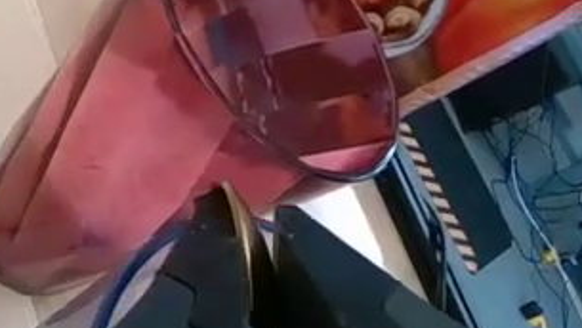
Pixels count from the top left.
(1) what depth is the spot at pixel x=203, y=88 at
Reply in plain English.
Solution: The depth of the spot at pixel x=203, y=88 is 0.141 metres.
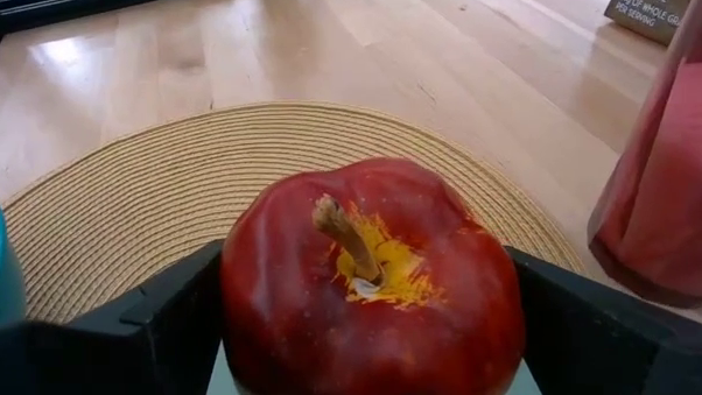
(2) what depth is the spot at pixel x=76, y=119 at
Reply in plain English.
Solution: The depth of the spot at pixel x=76, y=119 is 0.318 metres.
